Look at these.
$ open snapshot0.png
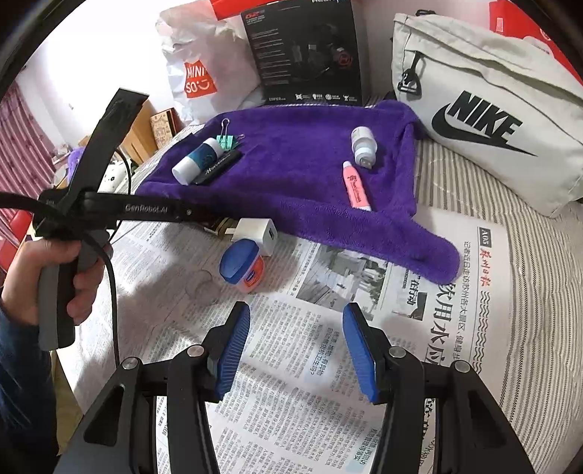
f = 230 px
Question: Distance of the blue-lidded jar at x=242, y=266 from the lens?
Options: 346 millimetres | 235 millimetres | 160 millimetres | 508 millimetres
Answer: 160 millimetres

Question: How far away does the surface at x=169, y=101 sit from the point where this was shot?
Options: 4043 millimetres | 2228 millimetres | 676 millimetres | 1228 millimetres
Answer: 676 millimetres

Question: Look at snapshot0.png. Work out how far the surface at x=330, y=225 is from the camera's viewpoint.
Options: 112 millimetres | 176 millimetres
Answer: 176 millimetres

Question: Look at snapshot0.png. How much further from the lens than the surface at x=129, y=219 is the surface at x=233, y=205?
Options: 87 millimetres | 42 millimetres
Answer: 87 millimetres

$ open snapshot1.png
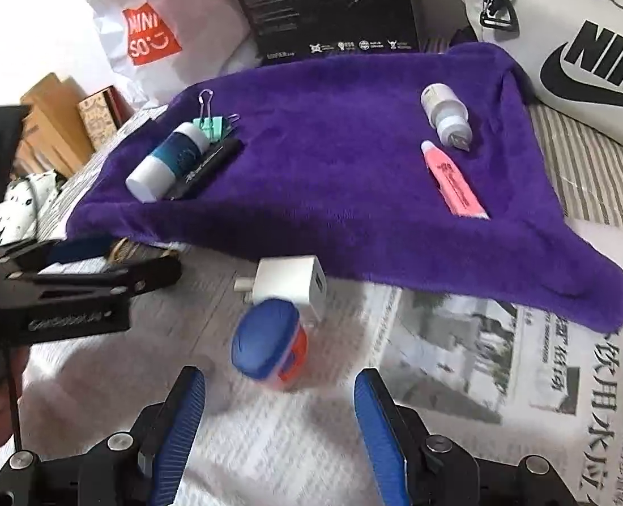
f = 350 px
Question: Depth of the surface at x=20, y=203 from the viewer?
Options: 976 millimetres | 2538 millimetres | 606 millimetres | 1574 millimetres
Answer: 976 millimetres

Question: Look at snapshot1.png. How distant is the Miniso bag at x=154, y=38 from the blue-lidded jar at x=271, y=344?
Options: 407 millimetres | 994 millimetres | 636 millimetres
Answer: 407 millimetres

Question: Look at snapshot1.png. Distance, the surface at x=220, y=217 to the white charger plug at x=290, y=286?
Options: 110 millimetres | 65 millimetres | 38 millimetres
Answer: 65 millimetres

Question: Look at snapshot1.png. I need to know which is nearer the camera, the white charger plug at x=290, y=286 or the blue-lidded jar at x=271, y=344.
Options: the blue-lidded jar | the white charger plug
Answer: the blue-lidded jar

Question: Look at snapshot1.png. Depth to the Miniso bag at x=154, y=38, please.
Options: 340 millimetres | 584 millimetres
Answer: 340 millimetres

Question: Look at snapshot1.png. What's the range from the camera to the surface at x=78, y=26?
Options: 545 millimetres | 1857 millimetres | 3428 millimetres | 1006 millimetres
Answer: 545 millimetres

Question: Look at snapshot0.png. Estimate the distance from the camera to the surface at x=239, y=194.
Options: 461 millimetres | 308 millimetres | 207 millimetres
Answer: 207 millimetres

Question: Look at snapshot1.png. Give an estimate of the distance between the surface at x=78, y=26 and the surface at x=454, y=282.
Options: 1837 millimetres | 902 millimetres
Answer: 902 millimetres

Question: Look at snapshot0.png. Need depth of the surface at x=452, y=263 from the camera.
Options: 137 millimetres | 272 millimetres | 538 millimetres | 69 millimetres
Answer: 137 millimetres

